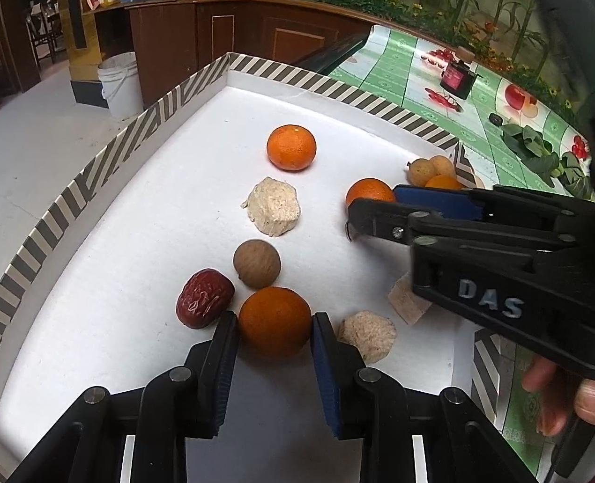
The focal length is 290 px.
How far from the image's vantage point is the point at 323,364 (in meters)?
0.09

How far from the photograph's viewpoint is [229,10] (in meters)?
0.97

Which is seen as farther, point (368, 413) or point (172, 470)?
point (368, 413)

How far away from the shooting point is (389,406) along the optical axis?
0.213 ft

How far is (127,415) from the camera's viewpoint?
0.06 m

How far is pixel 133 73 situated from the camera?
49.44 inches

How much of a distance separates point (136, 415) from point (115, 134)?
5.811ft

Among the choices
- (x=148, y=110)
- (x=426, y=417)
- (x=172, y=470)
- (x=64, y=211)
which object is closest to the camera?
(x=172, y=470)

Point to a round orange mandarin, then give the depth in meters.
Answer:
(275,320), 0.109 meters

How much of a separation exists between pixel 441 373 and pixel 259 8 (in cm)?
142.4

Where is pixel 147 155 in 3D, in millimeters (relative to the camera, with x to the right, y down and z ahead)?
(-95, -57, 162)

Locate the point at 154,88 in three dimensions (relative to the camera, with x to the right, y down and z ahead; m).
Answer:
(-0.766, -0.861, 1.294)

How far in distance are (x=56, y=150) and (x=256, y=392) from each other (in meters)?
1.91

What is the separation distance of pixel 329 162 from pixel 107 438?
20.5 centimetres

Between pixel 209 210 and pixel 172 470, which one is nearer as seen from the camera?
pixel 172 470

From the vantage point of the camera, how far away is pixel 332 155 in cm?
21.2

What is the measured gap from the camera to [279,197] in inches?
6.10

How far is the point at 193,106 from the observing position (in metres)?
0.20
